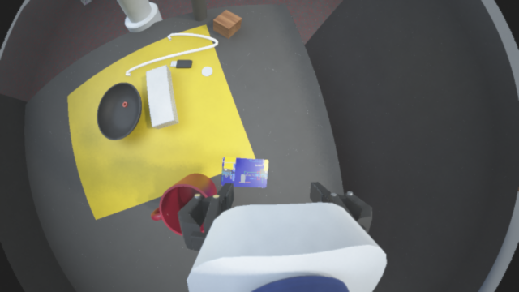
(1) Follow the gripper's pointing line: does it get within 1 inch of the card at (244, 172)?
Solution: no
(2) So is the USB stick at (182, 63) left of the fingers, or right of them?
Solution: left
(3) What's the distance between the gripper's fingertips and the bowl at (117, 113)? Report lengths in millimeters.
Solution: 336 millimeters
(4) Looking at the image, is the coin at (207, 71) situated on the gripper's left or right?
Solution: left
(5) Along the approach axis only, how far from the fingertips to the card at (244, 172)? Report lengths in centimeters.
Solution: 15.0 centimeters
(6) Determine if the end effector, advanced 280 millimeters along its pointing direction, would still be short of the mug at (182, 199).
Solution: no
